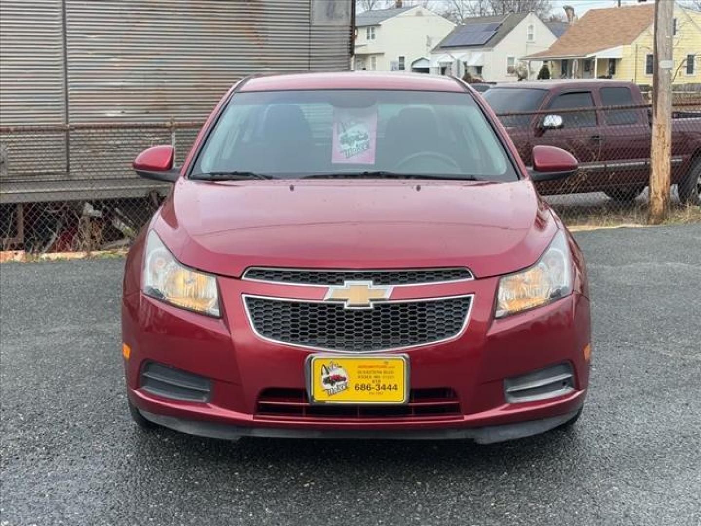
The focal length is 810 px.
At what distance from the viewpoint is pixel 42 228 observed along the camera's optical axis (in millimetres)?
8703

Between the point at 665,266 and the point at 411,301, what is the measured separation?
506 cm

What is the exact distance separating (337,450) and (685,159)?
8780 mm

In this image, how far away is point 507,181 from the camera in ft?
12.4

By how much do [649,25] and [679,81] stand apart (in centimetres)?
399

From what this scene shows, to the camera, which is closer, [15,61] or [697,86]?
[15,61]

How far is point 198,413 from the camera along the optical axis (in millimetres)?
2992

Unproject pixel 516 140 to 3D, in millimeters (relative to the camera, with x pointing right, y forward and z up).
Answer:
(2005, 9781, 1481)

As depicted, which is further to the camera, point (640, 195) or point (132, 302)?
point (640, 195)

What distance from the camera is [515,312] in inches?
117

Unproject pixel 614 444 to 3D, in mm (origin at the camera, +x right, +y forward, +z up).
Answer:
(1151, 3529, -792)

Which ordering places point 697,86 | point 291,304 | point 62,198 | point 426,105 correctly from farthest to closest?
point 697,86, point 62,198, point 426,105, point 291,304

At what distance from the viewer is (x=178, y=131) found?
352 inches

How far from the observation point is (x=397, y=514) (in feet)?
9.61

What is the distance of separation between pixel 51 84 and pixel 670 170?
7.32 m

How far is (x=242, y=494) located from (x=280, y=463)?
10.8 inches

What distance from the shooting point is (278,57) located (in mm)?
9656

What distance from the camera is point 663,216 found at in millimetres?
9461

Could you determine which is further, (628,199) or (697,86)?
(697,86)

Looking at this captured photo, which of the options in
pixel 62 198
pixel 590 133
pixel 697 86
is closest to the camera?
pixel 62 198

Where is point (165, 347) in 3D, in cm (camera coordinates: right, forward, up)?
(-68, 300, -31)

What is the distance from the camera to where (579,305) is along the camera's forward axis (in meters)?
3.14

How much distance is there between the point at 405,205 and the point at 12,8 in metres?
6.70
